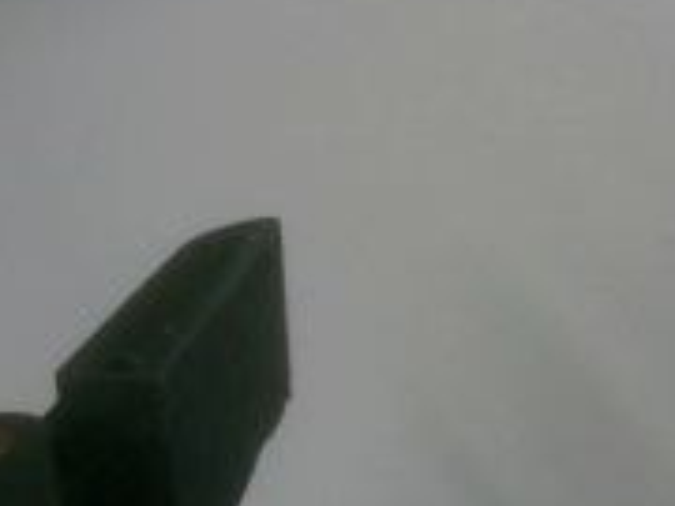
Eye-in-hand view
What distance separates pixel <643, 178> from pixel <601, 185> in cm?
My estimate is 1.2 cm.
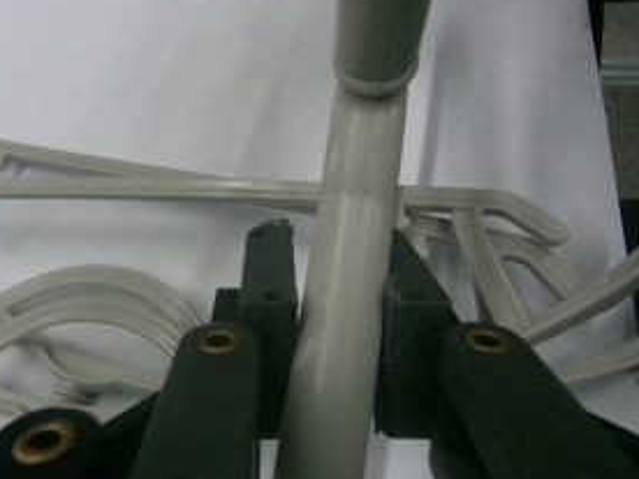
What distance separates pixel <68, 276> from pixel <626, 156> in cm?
My estimate is 109.9 cm.
